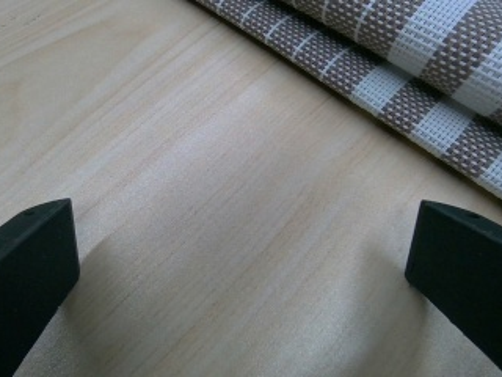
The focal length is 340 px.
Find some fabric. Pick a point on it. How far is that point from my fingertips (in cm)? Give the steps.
Where the fingertips would meet: at (240, 211), depth: about 11.4 cm
Fabric: at (487, 153), depth: about 10.3 cm
Forward = object depth - fingertip depth = 10.3 - 11.4 = -1.1 cm
Right of the fingertips: about 7.4 cm
Down from the fingertips: about -1.8 cm
Straight-line distance = sqrt(forward^2 + right^2 + down^2) = sqrt((-1.1)^2 + 7.4^2 + (-1.8)^2) = 7.7 cm
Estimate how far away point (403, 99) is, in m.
0.112
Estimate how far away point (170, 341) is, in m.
0.091
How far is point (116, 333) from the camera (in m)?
0.091
